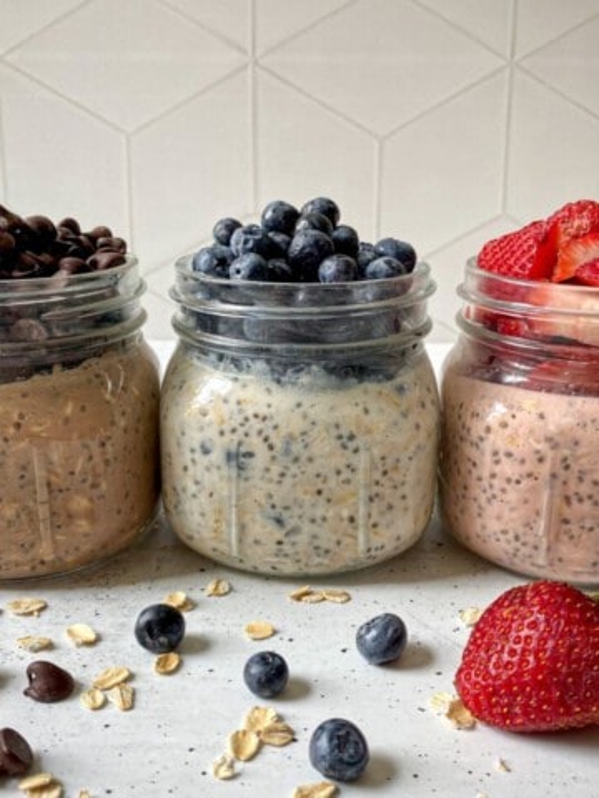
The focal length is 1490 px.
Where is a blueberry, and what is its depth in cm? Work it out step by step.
Position in the image: (338, 750)
Edge pixels: (323, 722), (355, 778)
Apparent span = sqrt((355 - 323)^2 + (778 - 722)^2) = 64 px
Actual span: about 1.6 cm
Depth = focal length * actual span / apparent span = 1490 * 1.6 / 64 = 37.2 cm
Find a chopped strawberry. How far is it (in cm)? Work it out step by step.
Position in the image: (519, 253)
Edge pixels: (478, 260), (553, 248)
Apparent span = sqrt((553 - 478)^2 + (260 - 248)^2) = 76 px
Actual span: about 2.2 cm
Depth = focal length * actual span / apparent span = 1490 * 2.2 / 76 = 43.1 cm
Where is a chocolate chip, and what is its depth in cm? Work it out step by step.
Position in the image: (49, 682)
Edge pixels: (27, 674), (72, 690)
Apparent span = sqrt((72 - 27)^2 + (690 - 674)^2) = 48 px
Actual span: about 1.2 cm
Depth = focal length * actual span / apparent span = 1490 * 1.2 / 48 = 37.2 cm
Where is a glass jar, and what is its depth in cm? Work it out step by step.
Position in the image: (298, 421)
Edge pixels: (288, 574), (308, 285)
Apparent span = sqrt((308 - 288)^2 + (574 - 285)^2) = 290 px
Actual span: about 8.4 cm
Depth = focal length * actual span / apparent span = 1490 * 8.4 / 290 = 43.2 cm
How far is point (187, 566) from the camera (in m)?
0.456
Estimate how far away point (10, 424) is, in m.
0.418
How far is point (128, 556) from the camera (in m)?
0.461
